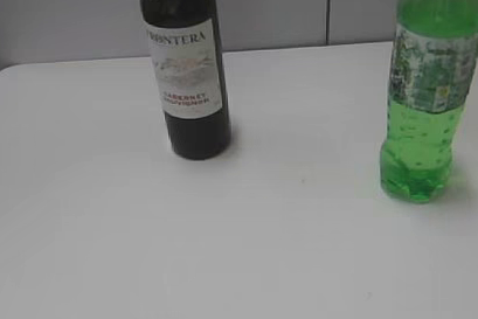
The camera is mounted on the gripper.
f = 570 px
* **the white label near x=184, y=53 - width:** 5.3 cm
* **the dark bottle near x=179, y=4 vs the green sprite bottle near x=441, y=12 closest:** the green sprite bottle
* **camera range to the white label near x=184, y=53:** 47.5 cm
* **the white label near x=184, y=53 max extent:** 8.1 cm
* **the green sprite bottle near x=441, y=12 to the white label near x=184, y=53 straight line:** 20.9 cm
